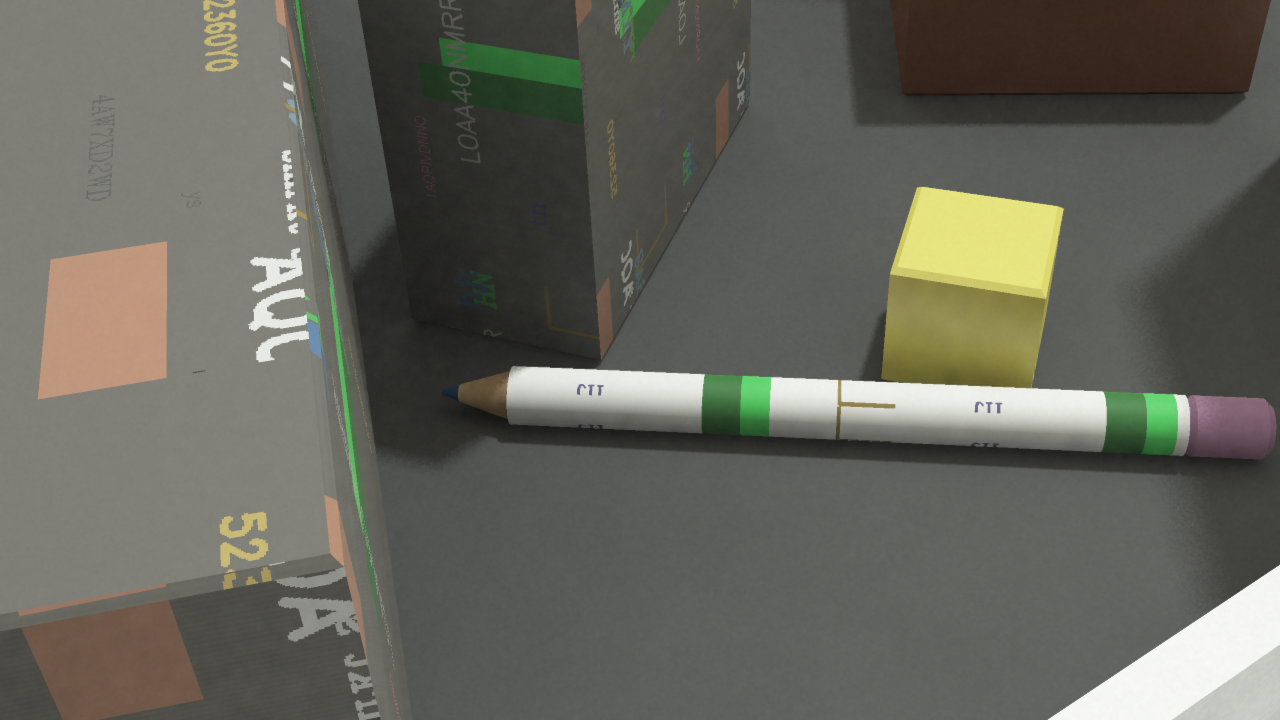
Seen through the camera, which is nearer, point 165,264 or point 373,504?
point 165,264

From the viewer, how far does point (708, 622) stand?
19.9 centimetres

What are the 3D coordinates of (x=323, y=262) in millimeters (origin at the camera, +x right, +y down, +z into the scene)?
(-32, -10, 164)

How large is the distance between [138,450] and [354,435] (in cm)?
4.4

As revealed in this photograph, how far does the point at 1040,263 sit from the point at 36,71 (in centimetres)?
12.7

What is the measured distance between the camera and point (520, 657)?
7.73 inches

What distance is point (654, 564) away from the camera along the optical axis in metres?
0.207

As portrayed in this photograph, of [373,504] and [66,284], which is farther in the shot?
[373,504]

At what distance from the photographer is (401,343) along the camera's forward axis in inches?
9.50

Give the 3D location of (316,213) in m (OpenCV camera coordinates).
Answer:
(-0.033, -0.015, 0.168)

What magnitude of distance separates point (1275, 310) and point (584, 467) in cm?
10.6

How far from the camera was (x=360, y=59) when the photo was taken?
30.3 centimetres

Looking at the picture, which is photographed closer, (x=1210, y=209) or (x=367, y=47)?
(x=367, y=47)

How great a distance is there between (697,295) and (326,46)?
10.4cm

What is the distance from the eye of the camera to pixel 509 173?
219mm

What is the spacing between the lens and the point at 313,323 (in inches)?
5.30

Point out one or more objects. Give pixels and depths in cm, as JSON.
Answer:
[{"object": "cube", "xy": [970, 290], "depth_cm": 21.5}]

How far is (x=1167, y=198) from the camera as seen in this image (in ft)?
0.856
